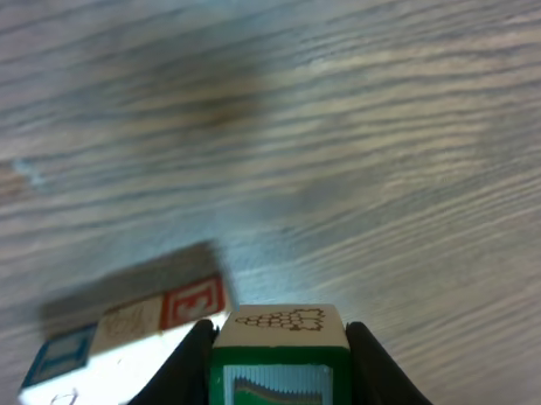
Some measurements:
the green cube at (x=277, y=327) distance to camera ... 0.088 m
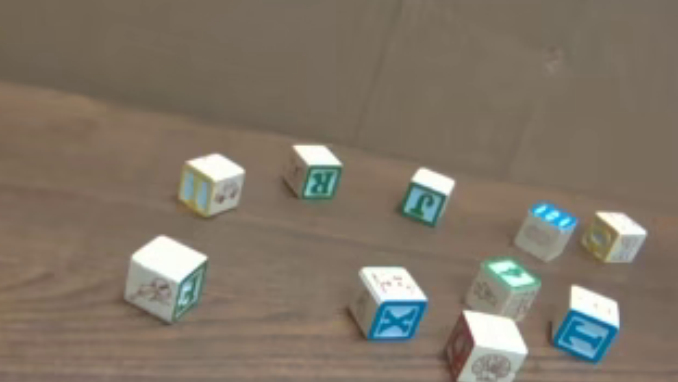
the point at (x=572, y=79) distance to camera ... 0.649 m
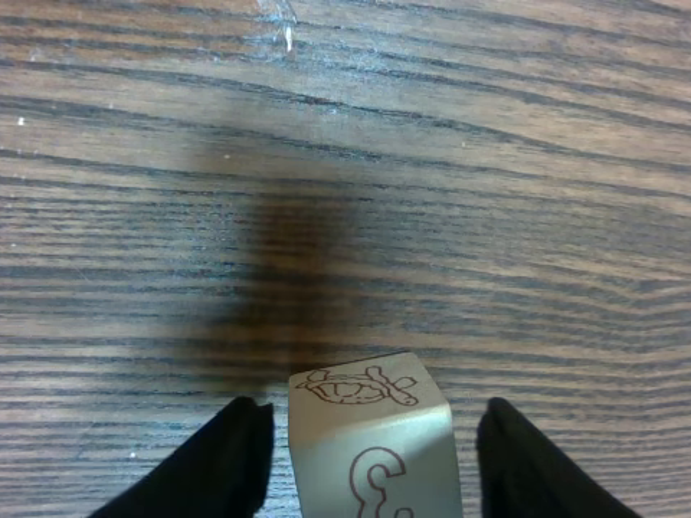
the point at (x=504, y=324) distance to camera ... 0.116 m
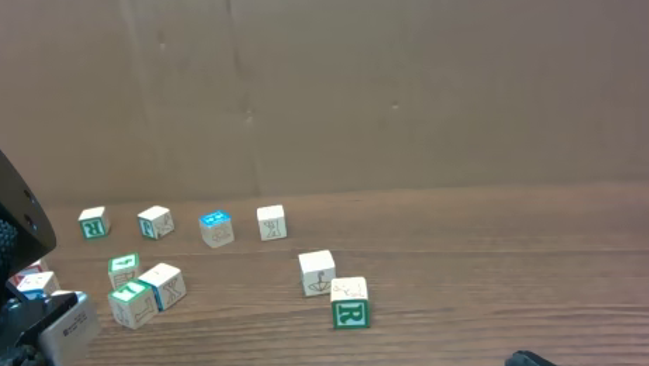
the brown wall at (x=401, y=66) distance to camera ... 0.576 m
